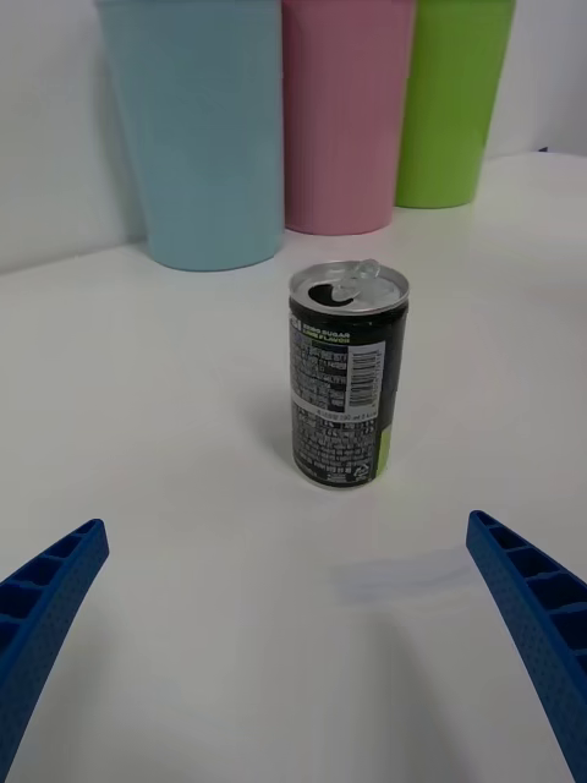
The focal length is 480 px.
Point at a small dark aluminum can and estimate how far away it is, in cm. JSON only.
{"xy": [345, 379], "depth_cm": 20.7}
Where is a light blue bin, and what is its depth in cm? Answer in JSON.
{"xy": [202, 124], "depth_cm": 41.0}
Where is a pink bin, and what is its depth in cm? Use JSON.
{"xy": [345, 110], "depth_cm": 48.9}
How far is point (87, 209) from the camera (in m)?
0.52
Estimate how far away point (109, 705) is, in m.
0.17
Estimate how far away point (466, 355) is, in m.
0.35
